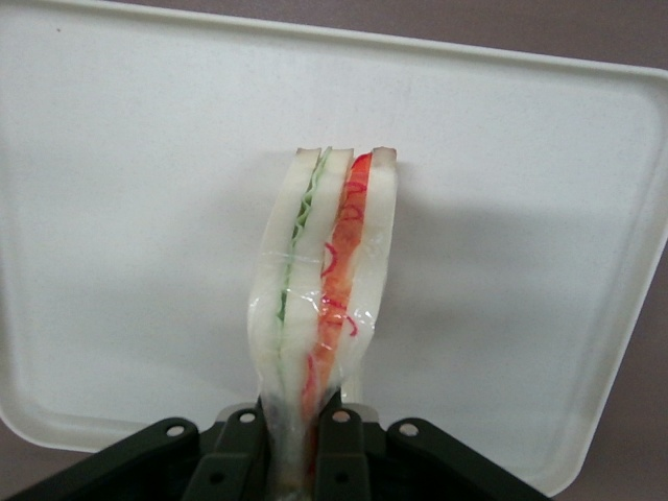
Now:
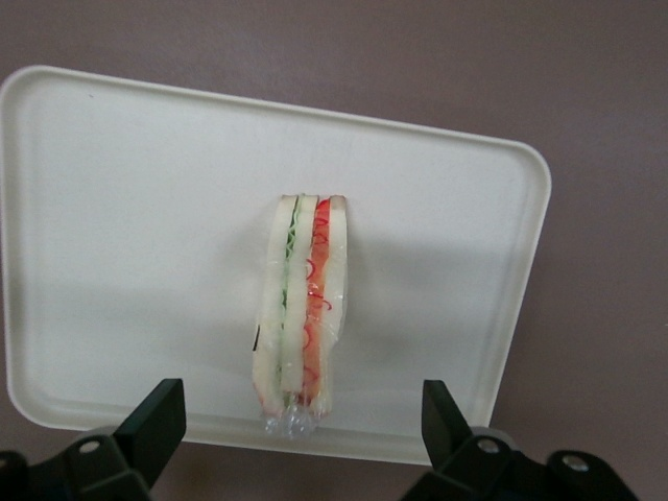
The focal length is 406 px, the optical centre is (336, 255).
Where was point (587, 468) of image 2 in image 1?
on the gripper
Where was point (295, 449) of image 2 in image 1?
hidden
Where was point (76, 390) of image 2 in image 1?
[75, 403]
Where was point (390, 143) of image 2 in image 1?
[466, 80]
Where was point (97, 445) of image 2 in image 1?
on the gripper
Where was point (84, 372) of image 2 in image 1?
[81, 382]
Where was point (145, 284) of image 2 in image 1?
[146, 277]
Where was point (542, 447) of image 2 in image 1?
[656, 481]
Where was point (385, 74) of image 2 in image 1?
out of view
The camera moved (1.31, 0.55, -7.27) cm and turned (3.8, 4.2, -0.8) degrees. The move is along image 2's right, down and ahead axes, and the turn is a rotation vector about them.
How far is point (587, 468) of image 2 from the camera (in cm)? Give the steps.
Match in image 1: it moves with the camera, so can't triangulate
Estimated depth: about 9.2 cm
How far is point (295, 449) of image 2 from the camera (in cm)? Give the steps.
Match in image 1: hidden, so can't triangulate
Estimated depth: about 33.5 cm
